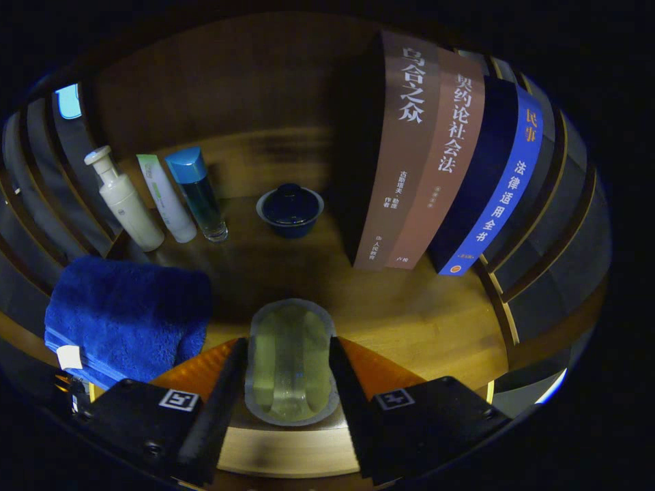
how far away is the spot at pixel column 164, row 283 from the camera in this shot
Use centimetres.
14.9 cm
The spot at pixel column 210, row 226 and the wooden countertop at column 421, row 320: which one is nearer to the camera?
the wooden countertop at column 421, row 320
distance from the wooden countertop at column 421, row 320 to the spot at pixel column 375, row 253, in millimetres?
95 mm
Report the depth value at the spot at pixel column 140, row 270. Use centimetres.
15.1 cm
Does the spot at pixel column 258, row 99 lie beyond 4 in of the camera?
yes
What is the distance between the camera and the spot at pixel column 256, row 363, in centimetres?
13.4 cm
